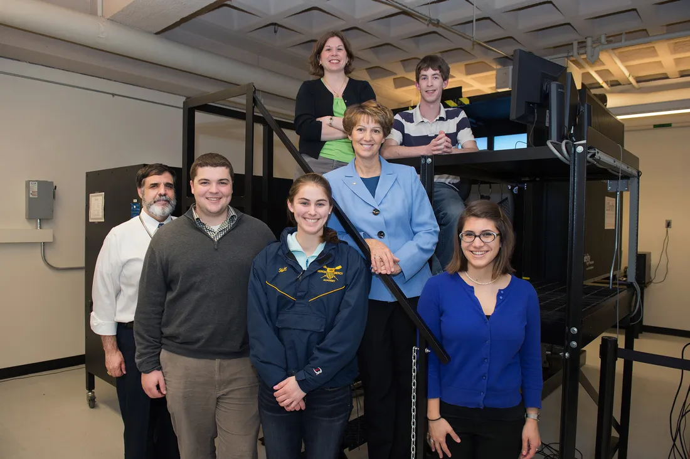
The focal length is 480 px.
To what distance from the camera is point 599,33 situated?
4531 mm

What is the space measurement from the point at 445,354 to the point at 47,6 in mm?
3809

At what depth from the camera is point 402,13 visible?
4.50 meters

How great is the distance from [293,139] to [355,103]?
4658mm

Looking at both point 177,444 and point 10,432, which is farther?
point 10,432

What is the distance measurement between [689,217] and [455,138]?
586cm

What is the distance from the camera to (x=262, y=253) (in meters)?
1.76

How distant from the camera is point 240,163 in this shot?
6.34 metres

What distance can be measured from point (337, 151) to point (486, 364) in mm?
1183

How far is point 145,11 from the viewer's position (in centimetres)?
369

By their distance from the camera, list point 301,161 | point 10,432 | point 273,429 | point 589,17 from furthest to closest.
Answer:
point 589,17 > point 10,432 > point 301,161 > point 273,429

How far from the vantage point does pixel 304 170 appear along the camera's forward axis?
82.0 inches

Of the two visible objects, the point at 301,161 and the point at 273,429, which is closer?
the point at 273,429

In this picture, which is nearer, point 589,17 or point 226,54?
point 589,17

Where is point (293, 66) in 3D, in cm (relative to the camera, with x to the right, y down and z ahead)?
(-64, -203, 592)

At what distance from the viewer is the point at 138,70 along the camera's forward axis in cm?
471

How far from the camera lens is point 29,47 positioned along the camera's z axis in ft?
13.1

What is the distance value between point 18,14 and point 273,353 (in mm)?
3355

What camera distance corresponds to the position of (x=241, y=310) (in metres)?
1.85

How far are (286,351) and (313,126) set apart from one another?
3.47 ft

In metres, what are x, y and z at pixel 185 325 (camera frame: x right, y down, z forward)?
(-0.61, 0.36, 1.81)

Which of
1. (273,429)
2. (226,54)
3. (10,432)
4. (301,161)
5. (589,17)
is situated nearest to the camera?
(273,429)

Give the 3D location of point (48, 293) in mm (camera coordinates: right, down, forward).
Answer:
(-2875, 624, 4613)
